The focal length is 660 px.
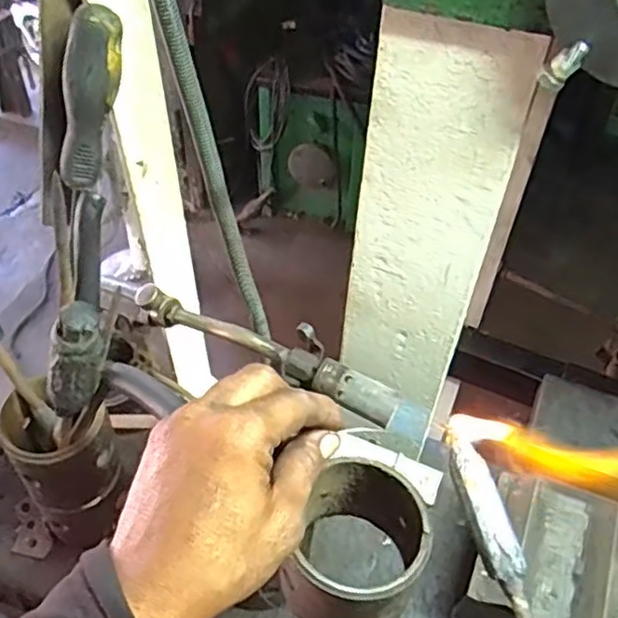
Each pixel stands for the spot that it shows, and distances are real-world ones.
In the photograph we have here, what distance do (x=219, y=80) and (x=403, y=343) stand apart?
160.0 cm

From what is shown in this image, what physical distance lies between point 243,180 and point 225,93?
0.935ft

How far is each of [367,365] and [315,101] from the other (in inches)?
54.86

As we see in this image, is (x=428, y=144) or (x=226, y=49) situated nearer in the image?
(x=428, y=144)

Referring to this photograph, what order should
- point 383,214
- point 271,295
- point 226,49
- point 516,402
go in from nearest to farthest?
point 383,214 → point 516,402 → point 226,49 → point 271,295

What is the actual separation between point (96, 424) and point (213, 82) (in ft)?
5.90

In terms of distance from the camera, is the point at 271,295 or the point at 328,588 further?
the point at 271,295

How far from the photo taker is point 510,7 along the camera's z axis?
459 mm

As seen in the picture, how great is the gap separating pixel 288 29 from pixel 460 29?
188.2 centimetres

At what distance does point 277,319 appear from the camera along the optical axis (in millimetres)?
2459

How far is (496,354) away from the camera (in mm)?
1095

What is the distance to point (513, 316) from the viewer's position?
1.81 m

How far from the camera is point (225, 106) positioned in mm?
2179

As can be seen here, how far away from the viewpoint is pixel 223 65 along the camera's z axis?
208.1cm

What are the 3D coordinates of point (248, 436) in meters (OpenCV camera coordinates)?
(-0.027, 0.057, 0.292)

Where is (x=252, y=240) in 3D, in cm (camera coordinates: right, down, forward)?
(-20.1, -24.0, 233.1)

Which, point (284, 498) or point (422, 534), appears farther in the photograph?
point (422, 534)

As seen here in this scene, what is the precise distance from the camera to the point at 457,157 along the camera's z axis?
1.875 feet

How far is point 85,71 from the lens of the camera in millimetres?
367

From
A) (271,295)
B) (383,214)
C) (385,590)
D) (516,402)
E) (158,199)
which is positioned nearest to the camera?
(385,590)

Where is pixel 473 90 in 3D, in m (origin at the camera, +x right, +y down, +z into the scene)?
(0.128, -0.170, 0.525)

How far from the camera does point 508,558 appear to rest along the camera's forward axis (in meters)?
0.39
